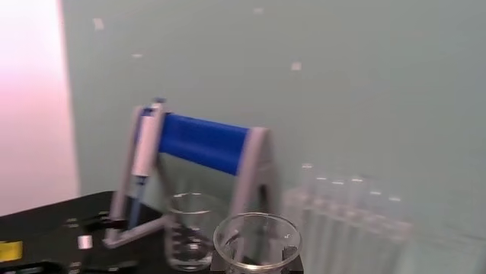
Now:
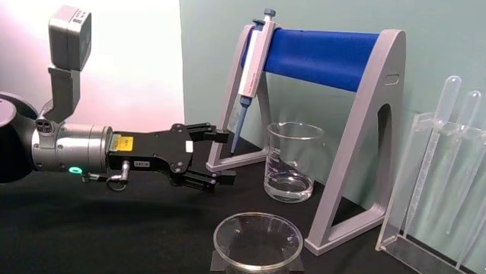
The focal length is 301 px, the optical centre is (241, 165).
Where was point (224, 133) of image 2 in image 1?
[121, 220]
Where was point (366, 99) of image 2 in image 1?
[246, 184]
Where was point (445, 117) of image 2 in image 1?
[306, 195]
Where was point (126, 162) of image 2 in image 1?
[11, 273]
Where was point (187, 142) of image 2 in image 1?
[82, 237]
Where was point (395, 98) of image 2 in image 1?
[269, 179]
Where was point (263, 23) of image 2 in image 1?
[153, 110]
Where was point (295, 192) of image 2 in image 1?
[196, 260]
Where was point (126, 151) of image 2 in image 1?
[10, 261]
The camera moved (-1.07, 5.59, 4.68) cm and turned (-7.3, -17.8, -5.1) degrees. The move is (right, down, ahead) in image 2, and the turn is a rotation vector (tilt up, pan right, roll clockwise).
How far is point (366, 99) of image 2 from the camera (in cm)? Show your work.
Match in image 1: (246, 184)
Lens distortion: small
Without the rotation = (246, 184) rotated by (7.3, 17.8, 5.1) degrees = (343, 150)
Parallax in y = 150 - 99 = 51 px
Pixels from centre = 150 - 165 = -15 px
Depth = (focal length * move down - pixels from centre * move ahead) / parallax = (301 * 5.59 - (-15) * 4.68) / 51 = (1682.59 - (-70.2)) / 51 = 1752.79 / 51 = 34.4 cm
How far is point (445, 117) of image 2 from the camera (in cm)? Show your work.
Match in image 1: (306, 195)
Lens distortion: small
Without the rotation = (306, 195) rotated by (7.3, 17.8, 5.1) degrees = (412, 168)
Parallax in y = 168 - 117 = 51 px
Pixels from centre = 168 - 165 = 3 px
Depth = (focal length * move down - pixels from centre * move ahead) / parallax = (301 * 5.59 - 3 * 4.68) / 51 = (1682.59 - 14.04) / 51 = 1668.55 / 51 = 32.7 cm
